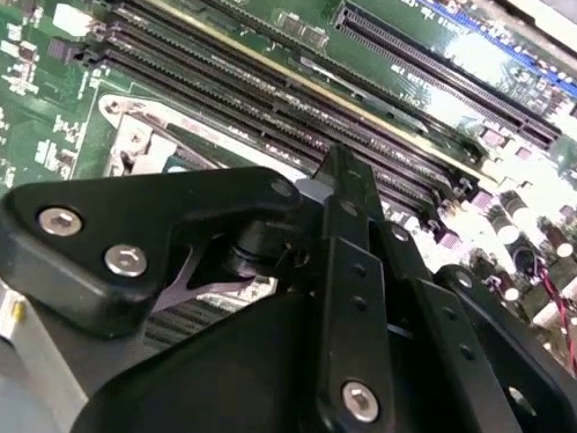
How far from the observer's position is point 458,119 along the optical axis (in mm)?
167

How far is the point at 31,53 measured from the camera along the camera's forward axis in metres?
0.16

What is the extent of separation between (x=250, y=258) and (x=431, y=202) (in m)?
0.10

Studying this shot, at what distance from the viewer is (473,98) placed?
0.16 m

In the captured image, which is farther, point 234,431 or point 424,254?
point 424,254

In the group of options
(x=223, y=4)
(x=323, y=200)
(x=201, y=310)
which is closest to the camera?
(x=323, y=200)

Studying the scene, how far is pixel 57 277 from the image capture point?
2.76 inches

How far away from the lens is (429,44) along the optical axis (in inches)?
6.06

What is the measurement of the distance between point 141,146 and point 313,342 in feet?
0.41

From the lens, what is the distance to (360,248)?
0.11 metres

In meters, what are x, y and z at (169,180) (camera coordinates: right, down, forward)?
(-0.025, -0.008, 0.098)

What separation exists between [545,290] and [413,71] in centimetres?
12.0

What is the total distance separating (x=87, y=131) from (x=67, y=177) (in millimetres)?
24

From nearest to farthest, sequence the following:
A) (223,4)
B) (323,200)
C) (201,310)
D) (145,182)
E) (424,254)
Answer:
(145,182) < (323,200) < (223,4) < (424,254) < (201,310)

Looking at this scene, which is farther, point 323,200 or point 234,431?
point 323,200

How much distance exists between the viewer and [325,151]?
0.18 metres

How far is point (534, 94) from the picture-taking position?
16.1cm

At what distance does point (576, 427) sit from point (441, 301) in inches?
1.31

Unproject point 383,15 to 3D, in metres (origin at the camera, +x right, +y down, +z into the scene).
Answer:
(0.032, -0.067, 0.151)

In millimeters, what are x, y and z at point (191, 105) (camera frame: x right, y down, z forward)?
(-35, -40, 168)

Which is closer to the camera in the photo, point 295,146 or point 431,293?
point 431,293

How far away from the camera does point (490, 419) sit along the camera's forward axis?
0.07 metres
